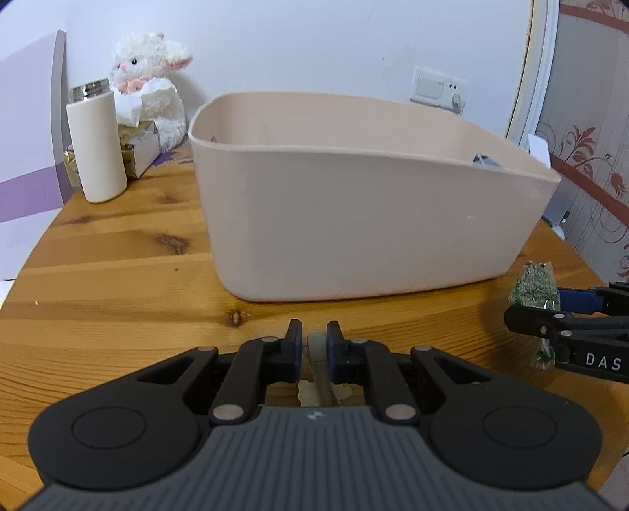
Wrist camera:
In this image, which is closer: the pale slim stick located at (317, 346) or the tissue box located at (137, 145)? pale slim stick
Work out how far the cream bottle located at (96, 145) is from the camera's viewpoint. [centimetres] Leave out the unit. 25.9
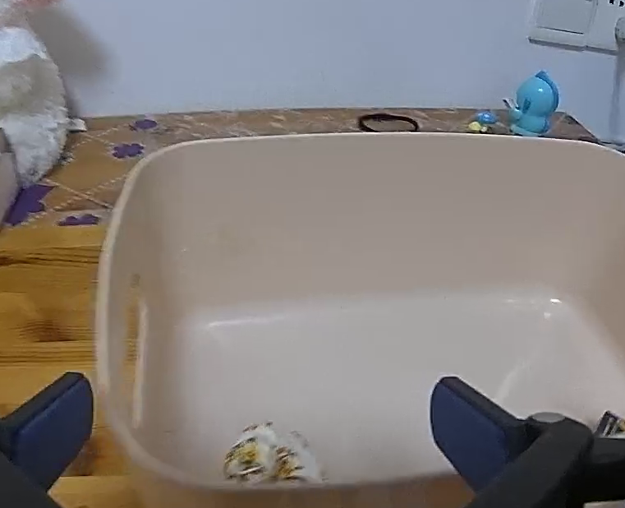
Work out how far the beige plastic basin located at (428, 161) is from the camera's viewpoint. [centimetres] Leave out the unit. 34.4
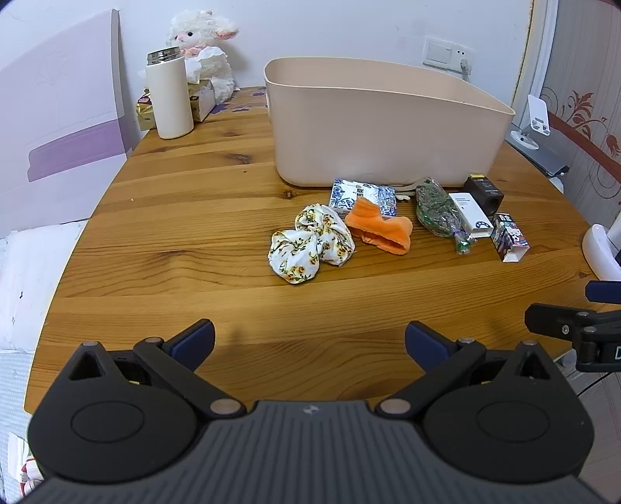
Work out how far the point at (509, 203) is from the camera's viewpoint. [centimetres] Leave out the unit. 32.9
